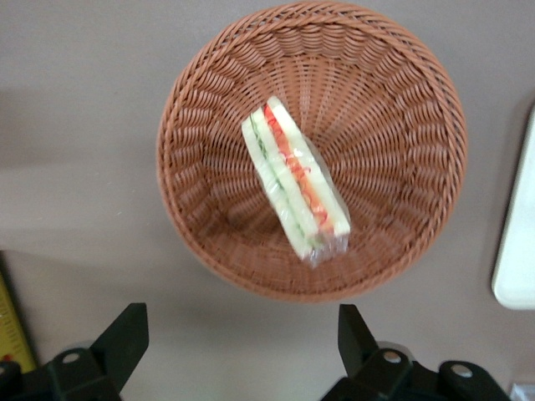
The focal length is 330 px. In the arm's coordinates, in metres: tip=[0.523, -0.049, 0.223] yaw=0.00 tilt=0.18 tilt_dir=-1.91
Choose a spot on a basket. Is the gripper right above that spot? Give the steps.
Basket: at (368, 142)
Where the gripper would land: (269, 187)
Error right in the image ≈ 0.103 m
Error up in the image ≈ 0.054 m
Image right, in the arm's axes = (cos(yaw), sin(yaw)) = (cos(0.00), sin(0.00)) = (1.000, 0.000)
Image up, in the arm's axes = (-sin(yaw), cos(yaw)) = (0.000, 1.000)
Move = error right · image right + error up · image up = 0.103 · (1.000, 0.000) + 0.054 · (0.000, 1.000) = (0.103, 0.054) m
Goal = tip + move = (0.523, -0.049) + (0.103, 0.054) = (0.626, 0.005) m
Distance to move = √(0.103² + 0.054²) = 0.116 m
Lined up (within 0.02 m)? 0.116 ≥ 0.02, so no
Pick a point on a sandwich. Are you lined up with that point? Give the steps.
Sandwich: at (295, 179)
Where the gripper would land: (269, 187)
Error right in the image ≈ 0.027 m
Error up in the image ≈ 0.035 m
Image right, in the arm's axes = (cos(yaw), sin(yaw)) = (cos(0.00), sin(0.00)) = (1.000, 0.000)
Image up, in the arm's axes = (-sin(yaw), cos(yaw)) = (0.000, 1.000)
Move = error right · image right + error up · image up = 0.027 · (1.000, 0.000) + 0.035 · (0.000, 1.000) = (0.027, 0.035) m
Goal = tip + move = (0.523, -0.049) + (0.027, 0.035) = (0.550, -0.014) m
Distance to move = √(0.027² + 0.035²) = 0.044 m
Lined up (within 0.02 m)? 0.044 ≥ 0.02, so no
